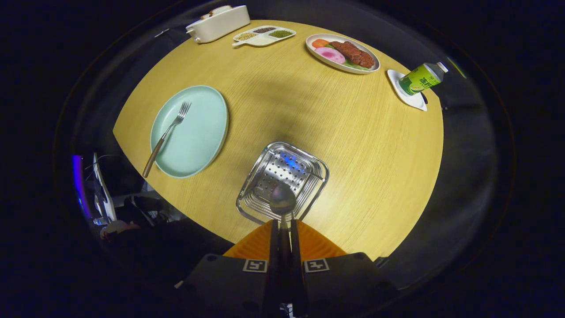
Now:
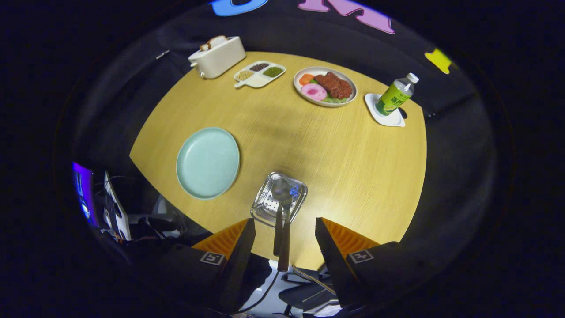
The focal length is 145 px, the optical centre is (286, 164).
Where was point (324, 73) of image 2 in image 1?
[341, 41]
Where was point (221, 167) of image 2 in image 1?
[203, 135]
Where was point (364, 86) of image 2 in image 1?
[385, 62]
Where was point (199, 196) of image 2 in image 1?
[175, 174]
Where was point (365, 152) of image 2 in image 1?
[388, 129]
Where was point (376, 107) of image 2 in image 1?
[400, 84]
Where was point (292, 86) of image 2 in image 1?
[303, 47]
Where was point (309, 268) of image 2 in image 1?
hidden
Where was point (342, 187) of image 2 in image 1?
[361, 169]
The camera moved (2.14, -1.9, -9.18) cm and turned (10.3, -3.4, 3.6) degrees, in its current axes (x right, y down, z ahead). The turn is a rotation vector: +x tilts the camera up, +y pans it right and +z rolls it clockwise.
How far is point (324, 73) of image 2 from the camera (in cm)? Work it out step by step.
Match in image 1: (341, 41)
Lens distortion: too large to triangulate
Estimated depth: about 39.0 cm
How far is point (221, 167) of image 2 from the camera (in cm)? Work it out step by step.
Match in image 1: (203, 135)
Lens distortion: too large to triangulate
Estimated depth: about 34.9 cm
